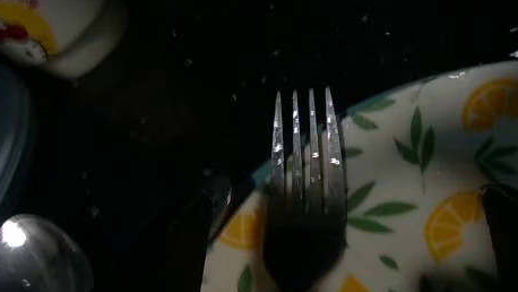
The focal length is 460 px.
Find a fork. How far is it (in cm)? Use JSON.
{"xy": [307, 219], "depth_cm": 12.8}
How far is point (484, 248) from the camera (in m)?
0.112
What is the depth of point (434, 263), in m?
0.116
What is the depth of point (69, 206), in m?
0.217
